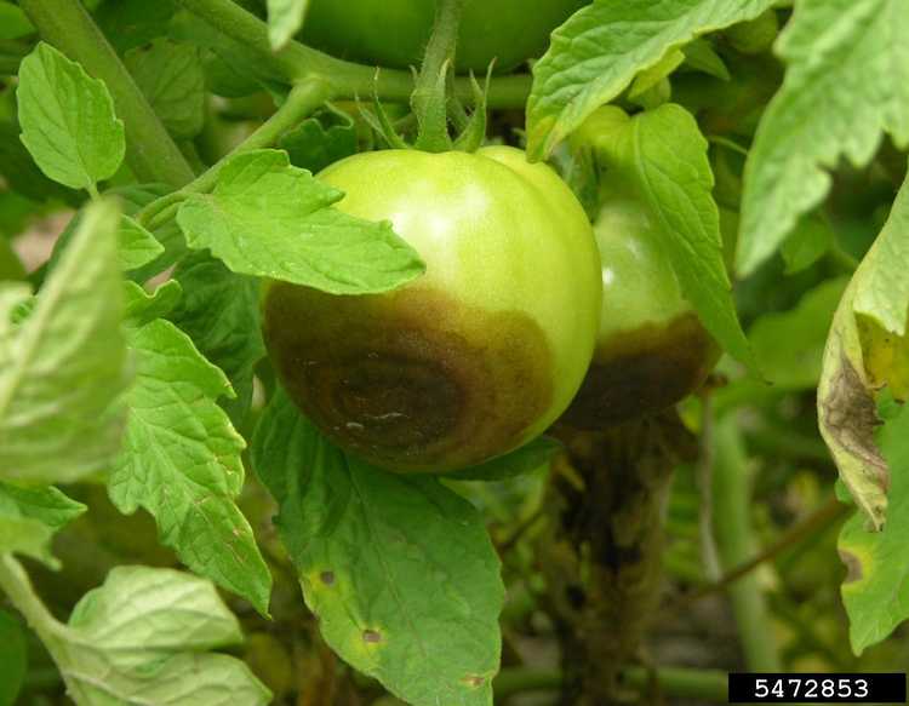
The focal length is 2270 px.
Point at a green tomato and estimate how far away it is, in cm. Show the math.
Pixel: (447, 319)
Edges: (341, 445), (556, 176)
Apparent size = √((556 − 341)² + (445 − 176)²) = 344 px
Real size ≈ 7.0 cm
Depth = focal length × real size ÷ apparent size = 2270 × 7.0 ÷ 344 = 46.2 cm
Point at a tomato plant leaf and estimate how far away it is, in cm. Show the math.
Pixel: (188, 461)
Edges: (144, 326), (261, 612)
Apparent size = √((261 − 144)² + (612 − 326)²) = 309 px
Real size ≈ 5.9 cm
Depth = focal length × real size ÷ apparent size = 2270 × 5.9 ÷ 309 = 43.3 cm
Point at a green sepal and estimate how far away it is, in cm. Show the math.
Pixel: (476, 118)
Edges: (468, 151), (490, 64)
Apparent size = √((490 − 468)² + (151 − 64)²) = 90 px
Real size ≈ 1.9 cm
Depth = focal length × real size ÷ apparent size = 2270 × 1.9 ÷ 90 = 47.9 cm
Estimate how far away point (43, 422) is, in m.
0.372
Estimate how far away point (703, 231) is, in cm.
46.0
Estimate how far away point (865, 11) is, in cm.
37.7
